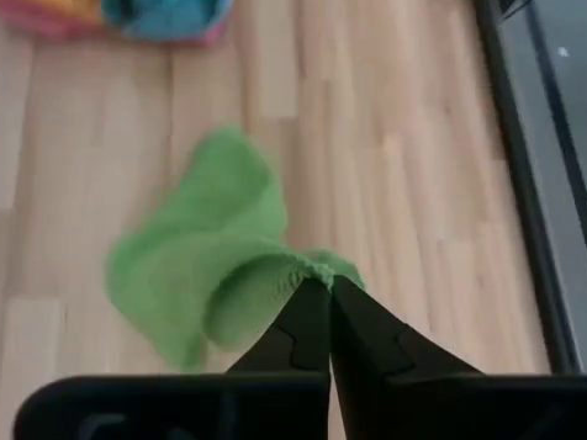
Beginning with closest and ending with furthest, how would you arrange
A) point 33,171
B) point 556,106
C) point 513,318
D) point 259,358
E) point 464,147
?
point 259,358, point 33,171, point 513,318, point 464,147, point 556,106

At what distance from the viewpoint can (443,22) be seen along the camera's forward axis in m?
0.521

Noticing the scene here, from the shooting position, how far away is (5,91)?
39.0 centimetres

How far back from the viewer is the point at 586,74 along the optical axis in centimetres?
181.3

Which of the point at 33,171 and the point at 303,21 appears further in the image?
the point at 303,21

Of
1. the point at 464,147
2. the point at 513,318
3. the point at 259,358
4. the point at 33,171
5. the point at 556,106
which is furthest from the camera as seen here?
the point at 556,106

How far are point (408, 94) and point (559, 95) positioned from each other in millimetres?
1679

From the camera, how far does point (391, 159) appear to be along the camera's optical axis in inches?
17.69

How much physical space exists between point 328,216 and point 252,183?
0.086 m

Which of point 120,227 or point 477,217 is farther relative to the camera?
point 477,217

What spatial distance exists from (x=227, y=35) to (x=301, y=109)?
0.121 m

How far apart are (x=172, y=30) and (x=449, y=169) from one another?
0.336m

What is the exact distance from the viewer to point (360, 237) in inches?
16.40

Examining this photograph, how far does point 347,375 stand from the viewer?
0.271 ft

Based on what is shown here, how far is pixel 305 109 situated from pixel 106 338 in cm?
30.3

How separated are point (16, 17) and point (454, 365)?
1.603 ft

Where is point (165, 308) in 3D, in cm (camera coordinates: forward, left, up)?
(35.3, 11.2, -7.8)

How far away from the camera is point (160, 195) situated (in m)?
0.390

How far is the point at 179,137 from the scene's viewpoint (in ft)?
1.347

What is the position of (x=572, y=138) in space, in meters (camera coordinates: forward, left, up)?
(1.690, -1.190, 0.346)

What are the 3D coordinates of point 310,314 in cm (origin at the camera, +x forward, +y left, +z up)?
(8.0, -0.3, -1.9)

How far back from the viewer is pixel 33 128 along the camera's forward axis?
0.385 metres
